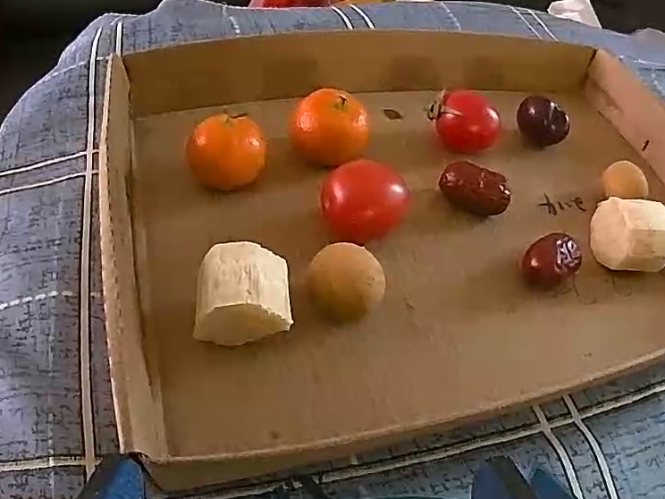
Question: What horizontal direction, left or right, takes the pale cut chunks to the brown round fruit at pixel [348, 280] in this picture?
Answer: Right

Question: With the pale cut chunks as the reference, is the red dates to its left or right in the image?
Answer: Right

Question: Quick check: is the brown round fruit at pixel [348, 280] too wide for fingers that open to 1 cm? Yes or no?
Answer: Yes

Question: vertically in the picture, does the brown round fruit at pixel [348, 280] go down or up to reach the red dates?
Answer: Up

